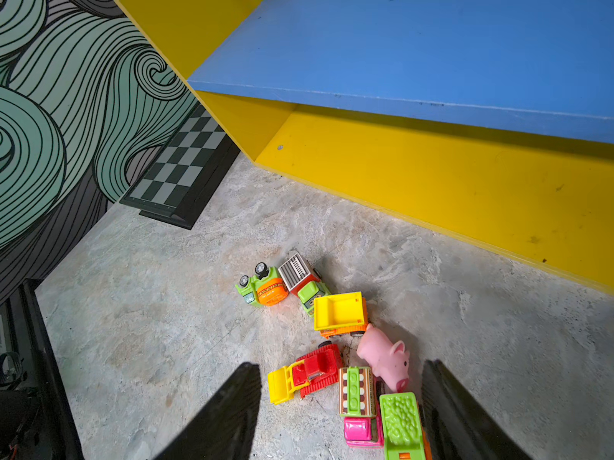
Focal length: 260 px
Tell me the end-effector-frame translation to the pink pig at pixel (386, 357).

Right by 3.7 cm, down by 7.8 cm, forward by 6.9 cm

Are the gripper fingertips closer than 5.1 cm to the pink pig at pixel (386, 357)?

No

